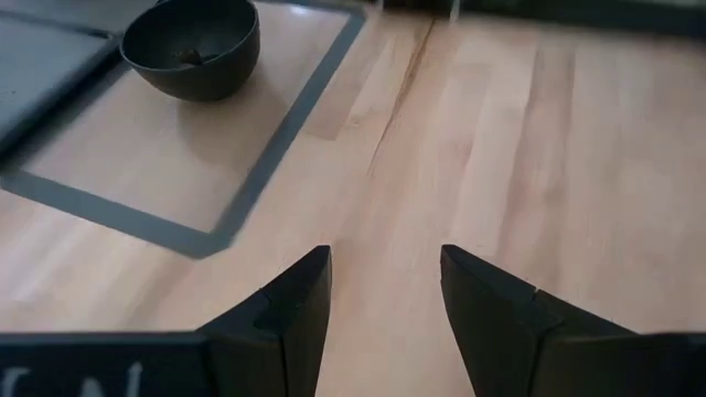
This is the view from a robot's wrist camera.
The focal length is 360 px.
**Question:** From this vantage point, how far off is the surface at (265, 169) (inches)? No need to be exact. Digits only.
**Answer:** 14

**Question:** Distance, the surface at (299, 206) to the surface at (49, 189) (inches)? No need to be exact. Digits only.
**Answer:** 11

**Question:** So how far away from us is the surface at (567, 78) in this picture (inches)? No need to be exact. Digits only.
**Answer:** 16

